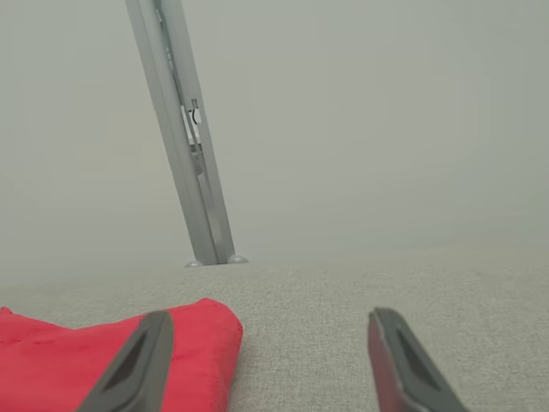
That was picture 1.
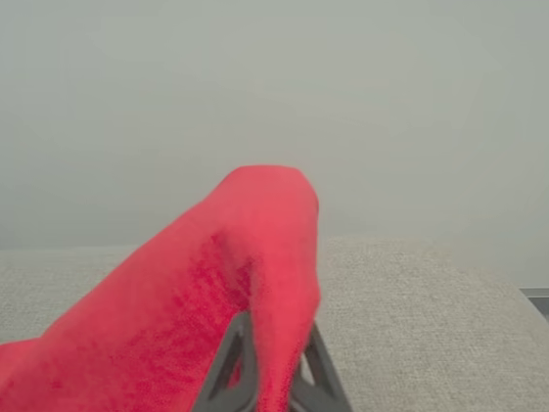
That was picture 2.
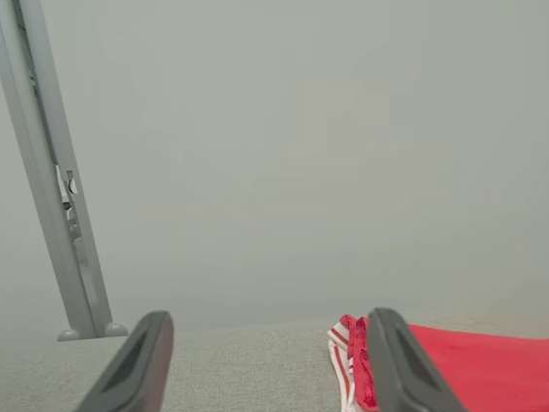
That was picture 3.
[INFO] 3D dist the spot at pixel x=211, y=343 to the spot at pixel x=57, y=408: 15 cm.
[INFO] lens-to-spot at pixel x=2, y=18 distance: 69 cm.
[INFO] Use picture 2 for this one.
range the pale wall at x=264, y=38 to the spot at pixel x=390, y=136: 19 cm.
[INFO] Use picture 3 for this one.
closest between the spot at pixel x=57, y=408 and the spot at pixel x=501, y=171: The spot at pixel x=57, y=408.
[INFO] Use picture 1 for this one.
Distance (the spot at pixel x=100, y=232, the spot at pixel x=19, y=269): 20 cm.
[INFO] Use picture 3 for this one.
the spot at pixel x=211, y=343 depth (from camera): 45 cm.
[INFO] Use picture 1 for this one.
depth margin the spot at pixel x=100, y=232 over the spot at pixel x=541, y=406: 61 cm.
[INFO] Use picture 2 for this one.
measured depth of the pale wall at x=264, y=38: 55 cm.
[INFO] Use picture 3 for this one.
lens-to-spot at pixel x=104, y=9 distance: 69 cm.
